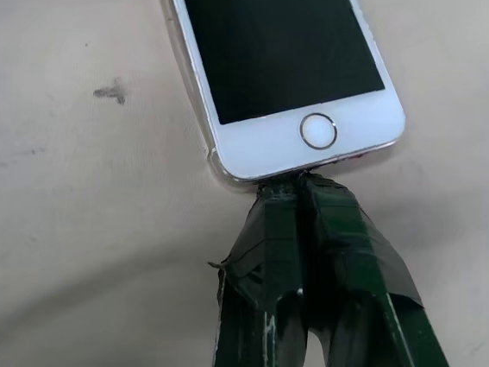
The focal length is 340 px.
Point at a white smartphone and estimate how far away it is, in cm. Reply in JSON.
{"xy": [289, 85], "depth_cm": 9.1}
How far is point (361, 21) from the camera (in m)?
0.102
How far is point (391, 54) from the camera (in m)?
0.107
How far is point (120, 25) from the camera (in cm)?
9.0
